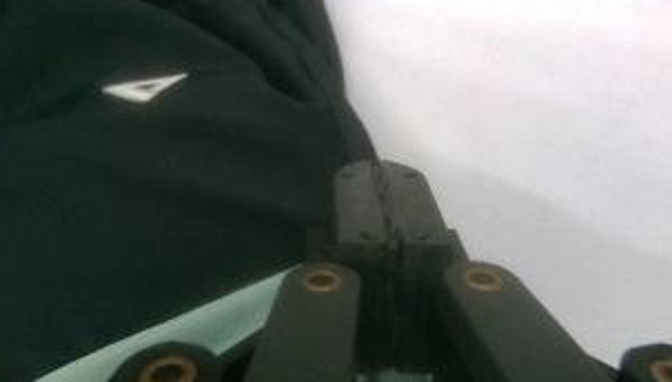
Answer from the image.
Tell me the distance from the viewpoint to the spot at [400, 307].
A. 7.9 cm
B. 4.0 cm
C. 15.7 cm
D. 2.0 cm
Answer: A
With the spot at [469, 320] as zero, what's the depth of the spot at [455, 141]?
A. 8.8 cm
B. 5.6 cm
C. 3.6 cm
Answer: A
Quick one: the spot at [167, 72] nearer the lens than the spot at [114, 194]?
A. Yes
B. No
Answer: B
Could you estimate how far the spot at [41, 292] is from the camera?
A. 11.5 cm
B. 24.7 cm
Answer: A
